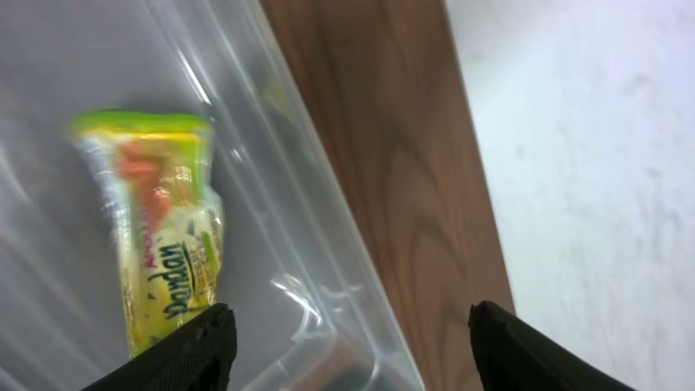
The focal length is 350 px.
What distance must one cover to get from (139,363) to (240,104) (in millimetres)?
186

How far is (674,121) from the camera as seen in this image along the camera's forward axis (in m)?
0.23

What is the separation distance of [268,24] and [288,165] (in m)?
0.09

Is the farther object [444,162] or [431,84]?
[444,162]

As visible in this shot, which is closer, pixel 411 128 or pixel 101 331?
pixel 101 331

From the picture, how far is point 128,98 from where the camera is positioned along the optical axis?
0.18m

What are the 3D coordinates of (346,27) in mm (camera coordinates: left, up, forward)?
(2, 126, 263)

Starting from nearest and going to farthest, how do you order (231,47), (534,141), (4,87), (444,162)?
(4,87), (231,47), (534,141), (444,162)

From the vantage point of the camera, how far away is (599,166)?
27.6 cm

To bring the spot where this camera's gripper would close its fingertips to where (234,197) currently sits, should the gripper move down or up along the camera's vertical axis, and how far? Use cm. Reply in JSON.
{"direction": "up", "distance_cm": 3.3}

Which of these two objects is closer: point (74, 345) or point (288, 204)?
point (74, 345)

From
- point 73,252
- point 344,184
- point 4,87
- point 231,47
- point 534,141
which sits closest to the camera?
point 4,87

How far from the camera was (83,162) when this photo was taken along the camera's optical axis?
0.18 m

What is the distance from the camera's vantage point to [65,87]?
0.17 m

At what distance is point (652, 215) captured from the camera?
266 millimetres

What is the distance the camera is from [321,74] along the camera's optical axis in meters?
0.26

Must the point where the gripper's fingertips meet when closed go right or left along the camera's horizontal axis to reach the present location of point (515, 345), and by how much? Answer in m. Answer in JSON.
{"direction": "right", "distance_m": 0.035}

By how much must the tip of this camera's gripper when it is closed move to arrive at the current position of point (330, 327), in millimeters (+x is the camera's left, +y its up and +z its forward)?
(15, -75, 197)

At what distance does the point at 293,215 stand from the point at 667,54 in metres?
0.26

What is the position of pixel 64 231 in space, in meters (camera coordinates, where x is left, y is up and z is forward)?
(0.145, -0.018, 0.178)

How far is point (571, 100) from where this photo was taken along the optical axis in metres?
0.27

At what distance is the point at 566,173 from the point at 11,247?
1.236 feet

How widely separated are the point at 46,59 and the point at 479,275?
0.41 metres

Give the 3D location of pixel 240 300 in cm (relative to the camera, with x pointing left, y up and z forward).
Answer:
(7.5, -7.1, 24.1)

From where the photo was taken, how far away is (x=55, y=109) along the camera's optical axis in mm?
168

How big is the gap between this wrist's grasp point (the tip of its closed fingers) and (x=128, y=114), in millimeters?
160

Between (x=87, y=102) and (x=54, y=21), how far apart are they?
0.125 feet
